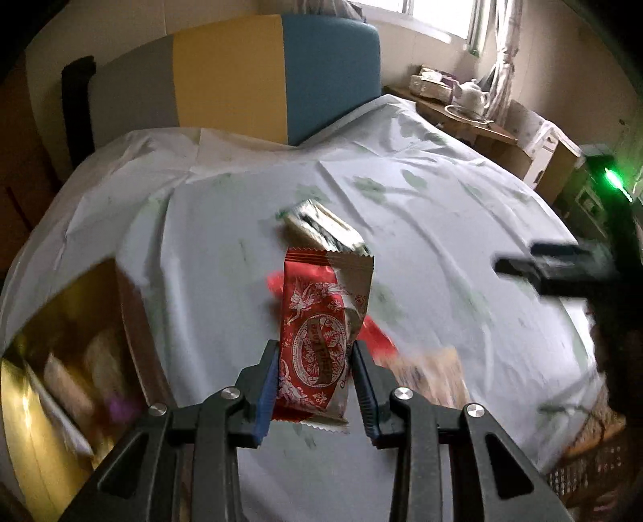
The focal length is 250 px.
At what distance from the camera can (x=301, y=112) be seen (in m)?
0.72

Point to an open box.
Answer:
(68, 341)

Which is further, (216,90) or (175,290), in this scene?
(216,90)

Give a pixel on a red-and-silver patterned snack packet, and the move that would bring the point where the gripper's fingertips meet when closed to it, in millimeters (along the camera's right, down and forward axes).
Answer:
[321,304], offset (3, -24, -20)

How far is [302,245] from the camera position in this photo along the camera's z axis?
0.27 m

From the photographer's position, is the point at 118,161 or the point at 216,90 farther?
the point at 216,90

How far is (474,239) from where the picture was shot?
301 millimetres

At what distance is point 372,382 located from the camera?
0.08 meters

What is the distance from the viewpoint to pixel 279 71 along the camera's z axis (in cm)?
58.9

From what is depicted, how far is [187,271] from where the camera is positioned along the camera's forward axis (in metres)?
0.23

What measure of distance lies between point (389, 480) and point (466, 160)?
69.6 cm

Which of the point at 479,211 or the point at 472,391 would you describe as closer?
the point at 472,391

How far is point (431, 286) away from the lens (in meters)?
0.25

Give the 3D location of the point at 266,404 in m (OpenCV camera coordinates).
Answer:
(-0.017, 0.042, 0.075)

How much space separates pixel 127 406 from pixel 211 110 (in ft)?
2.78

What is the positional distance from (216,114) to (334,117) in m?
0.42

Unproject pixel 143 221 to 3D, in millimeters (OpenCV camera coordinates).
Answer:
(-244, -83, 282)

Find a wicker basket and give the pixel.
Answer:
[594, 453]

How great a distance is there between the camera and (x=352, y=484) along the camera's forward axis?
13.3cm

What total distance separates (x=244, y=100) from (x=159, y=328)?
77.9 cm
